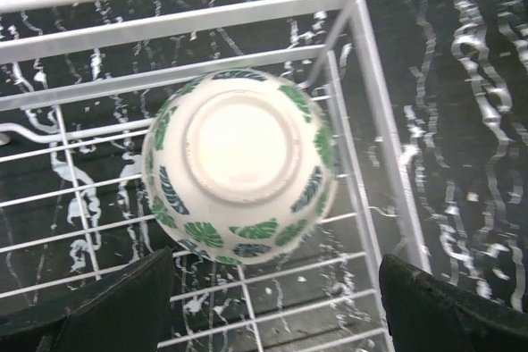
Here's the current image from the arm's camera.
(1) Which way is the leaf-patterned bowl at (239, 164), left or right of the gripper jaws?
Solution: left
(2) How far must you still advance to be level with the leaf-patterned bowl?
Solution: 44mm
